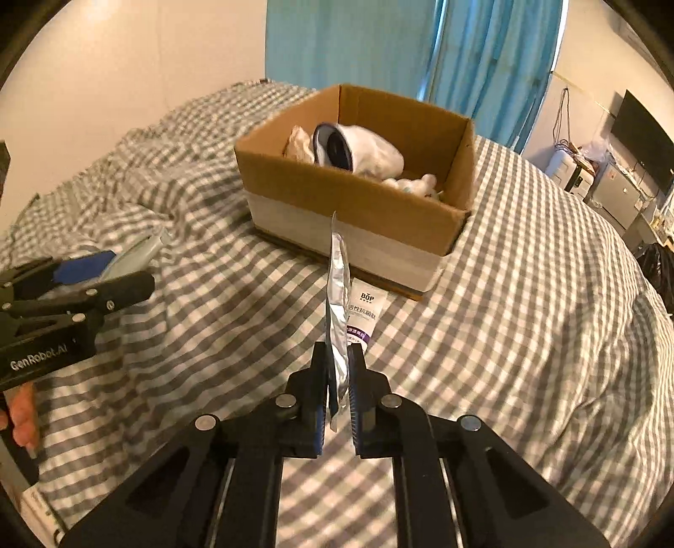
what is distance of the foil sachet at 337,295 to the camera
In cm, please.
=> Looks like 10.5 centimetres.
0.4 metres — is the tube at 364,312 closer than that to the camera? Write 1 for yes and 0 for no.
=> 1
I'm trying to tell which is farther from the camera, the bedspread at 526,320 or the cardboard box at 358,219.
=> That's the bedspread.
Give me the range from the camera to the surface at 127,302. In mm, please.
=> Somewhere near 112 millimetres.
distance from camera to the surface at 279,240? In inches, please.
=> The camera is 9.6 inches from the surface at 279,240.
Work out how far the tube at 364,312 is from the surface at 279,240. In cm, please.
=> 10.8 centimetres or so.
